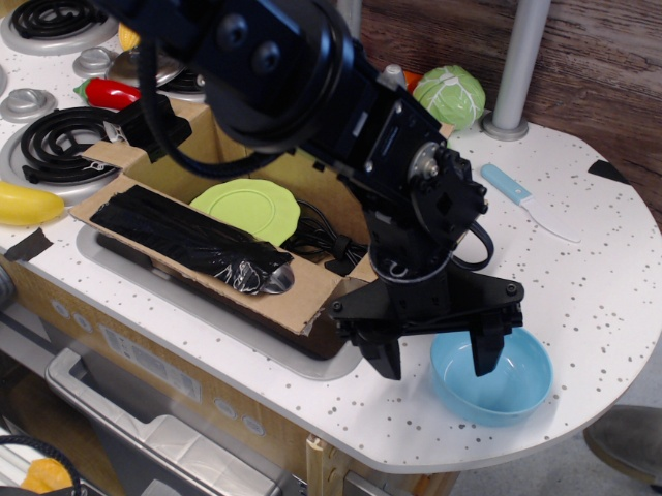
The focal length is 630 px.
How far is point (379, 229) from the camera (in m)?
0.28
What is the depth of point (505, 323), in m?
0.34
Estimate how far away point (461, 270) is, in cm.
33.7
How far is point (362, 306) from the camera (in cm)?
33.8
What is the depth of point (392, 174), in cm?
22.6
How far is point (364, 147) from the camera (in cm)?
21.6
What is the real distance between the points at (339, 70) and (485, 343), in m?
0.21
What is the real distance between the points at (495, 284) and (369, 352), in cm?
7.9
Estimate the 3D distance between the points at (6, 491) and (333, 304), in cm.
17.4
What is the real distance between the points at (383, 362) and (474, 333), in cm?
5.5
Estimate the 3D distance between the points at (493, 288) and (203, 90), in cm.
18.7
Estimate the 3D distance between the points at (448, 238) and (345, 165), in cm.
8.1
